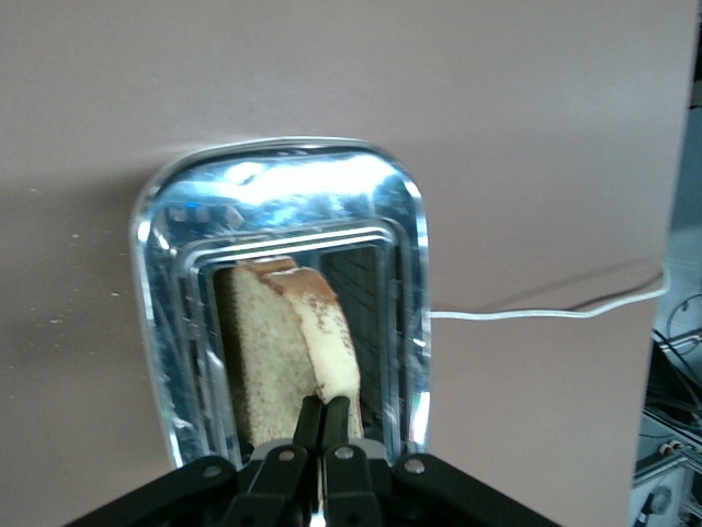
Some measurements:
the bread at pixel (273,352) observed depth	0.172 m.
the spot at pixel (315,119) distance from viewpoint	0.378 m.
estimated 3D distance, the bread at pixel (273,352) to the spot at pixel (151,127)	0.250 m.
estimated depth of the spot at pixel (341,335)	0.157 m.
